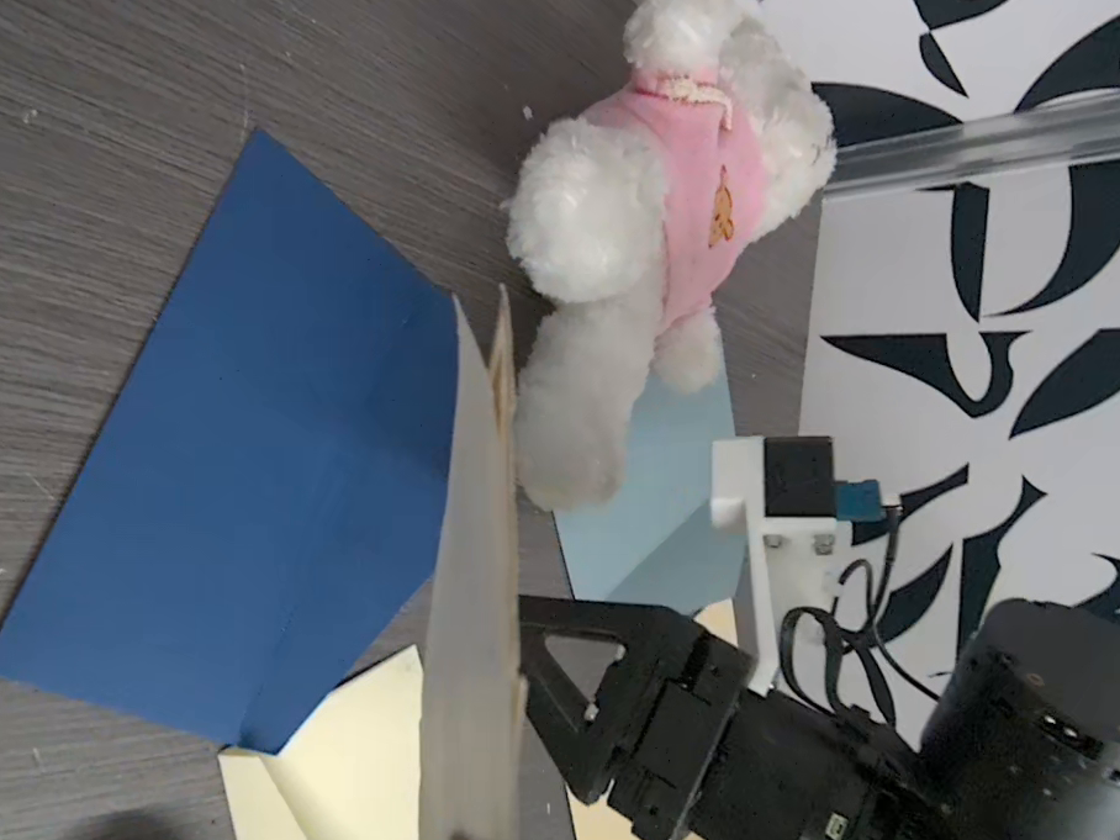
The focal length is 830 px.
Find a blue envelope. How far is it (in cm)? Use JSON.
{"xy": [237, 555], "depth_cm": 34.6}
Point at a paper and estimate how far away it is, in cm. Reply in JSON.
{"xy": [648, 550], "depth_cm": 57.3}
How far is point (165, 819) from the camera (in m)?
0.331
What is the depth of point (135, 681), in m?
0.317
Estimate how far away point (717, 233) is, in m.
0.445
